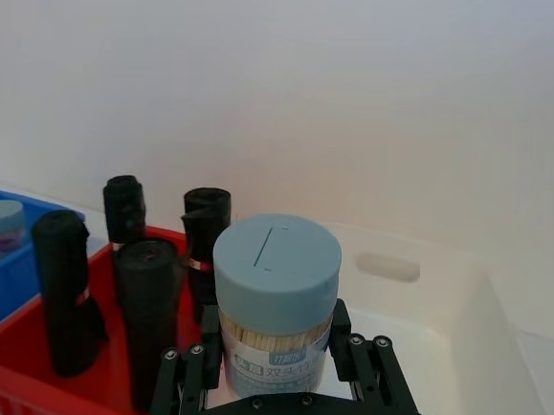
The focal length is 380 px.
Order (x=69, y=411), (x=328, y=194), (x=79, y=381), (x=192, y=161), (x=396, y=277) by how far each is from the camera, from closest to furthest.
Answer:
(x=69, y=411)
(x=79, y=381)
(x=396, y=277)
(x=328, y=194)
(x=192, y=161)

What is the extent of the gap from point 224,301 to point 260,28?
388mm

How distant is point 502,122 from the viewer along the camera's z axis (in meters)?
0.40

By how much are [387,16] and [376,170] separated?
16.9 centimetres

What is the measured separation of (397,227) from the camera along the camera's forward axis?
48.0 cm

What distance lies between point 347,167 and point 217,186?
189 mm

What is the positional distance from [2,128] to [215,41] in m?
0.44

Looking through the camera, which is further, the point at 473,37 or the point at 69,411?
the point at 473,37

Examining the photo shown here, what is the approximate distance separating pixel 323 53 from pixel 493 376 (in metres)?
0.36

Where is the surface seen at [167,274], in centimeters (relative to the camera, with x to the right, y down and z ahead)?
(-7.9, 4.9, 27.2)

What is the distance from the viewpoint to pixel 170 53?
480 millimetres

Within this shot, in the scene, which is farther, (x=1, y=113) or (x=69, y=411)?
(x=1, y=113)

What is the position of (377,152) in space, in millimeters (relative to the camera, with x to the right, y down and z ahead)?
(119, -65, 449)

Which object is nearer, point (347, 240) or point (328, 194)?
point (347, 240)

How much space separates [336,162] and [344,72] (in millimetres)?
107

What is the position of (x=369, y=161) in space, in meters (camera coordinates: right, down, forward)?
(0.112, -0.056, 0.456)

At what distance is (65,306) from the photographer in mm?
319

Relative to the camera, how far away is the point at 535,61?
0.36 metres

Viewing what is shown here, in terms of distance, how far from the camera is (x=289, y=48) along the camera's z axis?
17.01 inches

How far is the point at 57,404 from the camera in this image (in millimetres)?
264

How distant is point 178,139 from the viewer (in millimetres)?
529

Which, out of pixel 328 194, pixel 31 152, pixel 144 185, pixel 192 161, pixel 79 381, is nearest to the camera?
pixel 79 381

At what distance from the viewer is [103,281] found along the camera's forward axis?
1.407 ft
